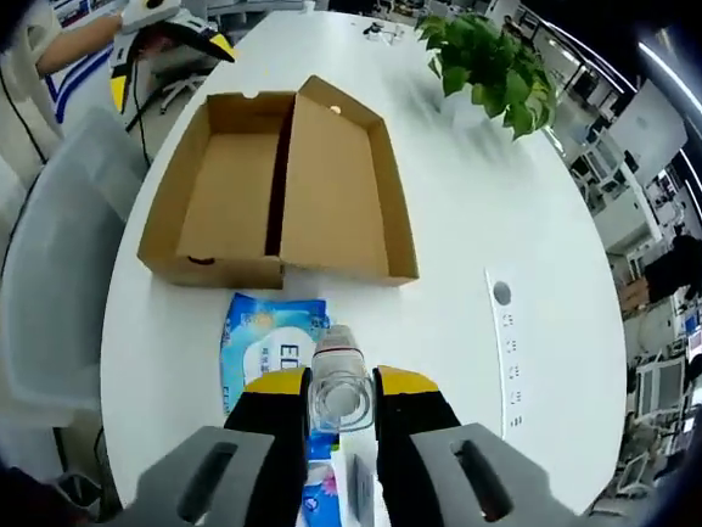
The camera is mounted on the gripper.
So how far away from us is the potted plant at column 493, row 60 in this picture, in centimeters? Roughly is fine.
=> Its depth is about 32 cm.
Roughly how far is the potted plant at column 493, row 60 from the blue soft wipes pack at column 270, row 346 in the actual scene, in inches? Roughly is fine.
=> That's roughly 24 in.
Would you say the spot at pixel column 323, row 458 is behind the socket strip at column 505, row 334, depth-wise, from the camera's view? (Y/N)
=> N.
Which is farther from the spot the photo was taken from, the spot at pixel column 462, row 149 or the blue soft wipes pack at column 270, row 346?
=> The spot at pixel column 462, row 149 is the more distant one.
